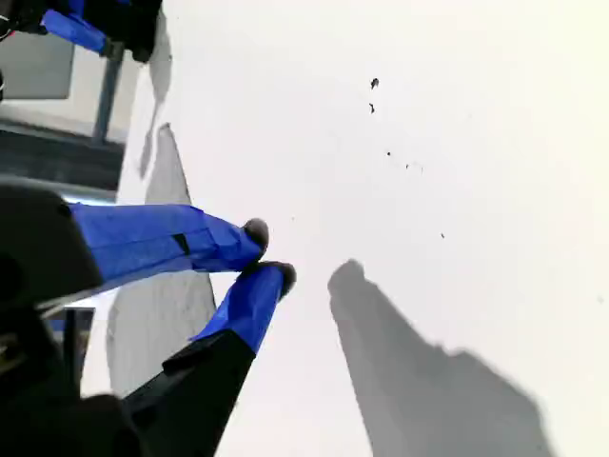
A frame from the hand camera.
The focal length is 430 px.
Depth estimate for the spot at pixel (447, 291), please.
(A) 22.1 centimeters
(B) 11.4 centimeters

B

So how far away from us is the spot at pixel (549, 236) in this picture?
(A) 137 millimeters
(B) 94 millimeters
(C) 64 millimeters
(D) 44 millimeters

B

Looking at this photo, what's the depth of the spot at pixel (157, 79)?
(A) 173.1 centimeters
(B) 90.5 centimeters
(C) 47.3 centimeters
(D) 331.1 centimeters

C

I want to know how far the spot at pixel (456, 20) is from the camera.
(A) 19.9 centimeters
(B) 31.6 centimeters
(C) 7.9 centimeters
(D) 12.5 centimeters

D

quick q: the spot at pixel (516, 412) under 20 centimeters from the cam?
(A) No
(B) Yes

B

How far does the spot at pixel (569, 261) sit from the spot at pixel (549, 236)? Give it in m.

0.007 meters

